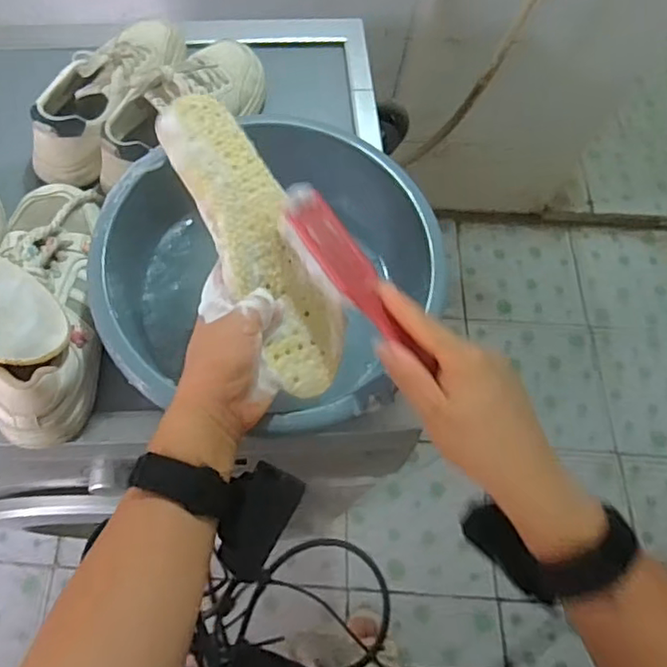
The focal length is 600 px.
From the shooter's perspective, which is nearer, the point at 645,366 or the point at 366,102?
the point at 366,102

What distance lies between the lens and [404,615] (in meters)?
1.34

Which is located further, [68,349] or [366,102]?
[366,102]

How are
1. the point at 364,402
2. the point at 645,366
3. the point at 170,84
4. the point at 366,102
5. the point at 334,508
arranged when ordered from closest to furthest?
1. the point at 364,402
2. the point at 170,84
3. the point at 366,102
4. the point at 334,508
5. the point at 645,366

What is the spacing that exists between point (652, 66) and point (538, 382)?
3.495ft

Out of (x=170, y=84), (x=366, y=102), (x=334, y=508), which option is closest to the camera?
(x=170, y=84)

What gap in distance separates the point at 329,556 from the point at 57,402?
0.96m

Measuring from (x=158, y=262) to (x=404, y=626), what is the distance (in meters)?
1.04

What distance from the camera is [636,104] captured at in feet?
6.03

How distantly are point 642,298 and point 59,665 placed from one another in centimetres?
166.3

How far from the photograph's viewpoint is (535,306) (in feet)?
5.37

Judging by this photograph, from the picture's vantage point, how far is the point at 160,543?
0.37 meters

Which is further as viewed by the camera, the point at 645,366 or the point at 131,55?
the point at 645,366

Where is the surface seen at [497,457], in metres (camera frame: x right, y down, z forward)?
(0.094, 0.070, 0.390)

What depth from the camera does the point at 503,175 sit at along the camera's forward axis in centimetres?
164.5

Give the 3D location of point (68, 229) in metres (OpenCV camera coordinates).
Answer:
(-0.262, -0.104, 0.551)

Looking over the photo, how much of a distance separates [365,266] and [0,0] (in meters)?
0.94

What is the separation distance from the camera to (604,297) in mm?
1676

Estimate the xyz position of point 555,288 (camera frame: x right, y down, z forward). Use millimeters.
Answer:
(568, -135, 1670)

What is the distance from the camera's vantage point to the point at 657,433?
1.55m

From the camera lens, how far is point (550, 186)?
1738 millimetres

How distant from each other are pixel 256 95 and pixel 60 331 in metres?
0.37

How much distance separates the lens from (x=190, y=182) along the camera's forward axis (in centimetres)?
42.5
